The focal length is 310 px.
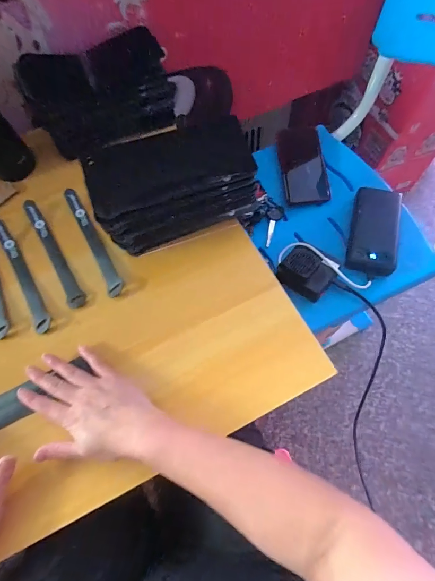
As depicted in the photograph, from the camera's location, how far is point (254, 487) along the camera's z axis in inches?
11.74

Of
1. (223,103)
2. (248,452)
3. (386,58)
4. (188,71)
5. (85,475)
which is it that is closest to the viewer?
(248,452)

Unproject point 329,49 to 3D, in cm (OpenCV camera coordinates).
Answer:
(30.3, -65.4, 85.3)

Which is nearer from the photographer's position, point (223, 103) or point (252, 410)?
point (252, 410)

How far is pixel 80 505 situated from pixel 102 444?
0.093 m

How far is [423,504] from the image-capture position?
75.0 cm

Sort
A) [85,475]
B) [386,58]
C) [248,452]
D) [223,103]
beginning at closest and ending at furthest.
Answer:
[248,452], [85,475], [386,58], [223,103]

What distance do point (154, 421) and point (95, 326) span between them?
5.75 inches

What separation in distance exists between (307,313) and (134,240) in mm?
290

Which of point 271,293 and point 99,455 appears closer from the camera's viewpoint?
point 99,455

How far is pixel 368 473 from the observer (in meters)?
0.764

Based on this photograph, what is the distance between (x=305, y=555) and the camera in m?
0.259

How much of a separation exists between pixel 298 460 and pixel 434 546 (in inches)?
13.55

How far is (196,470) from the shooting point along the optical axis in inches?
12.14

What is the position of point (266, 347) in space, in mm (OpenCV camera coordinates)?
(60, 71, 389)

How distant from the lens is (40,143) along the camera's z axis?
0.552 meters

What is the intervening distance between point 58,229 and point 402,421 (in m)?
0.894

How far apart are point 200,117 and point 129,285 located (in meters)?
0.500

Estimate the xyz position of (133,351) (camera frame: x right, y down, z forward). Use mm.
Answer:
(-104, 76, 393)

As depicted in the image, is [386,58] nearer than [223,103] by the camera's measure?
Yes

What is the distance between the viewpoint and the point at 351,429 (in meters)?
0.786

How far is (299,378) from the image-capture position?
367mm

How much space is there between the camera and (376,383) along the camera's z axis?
0.833m
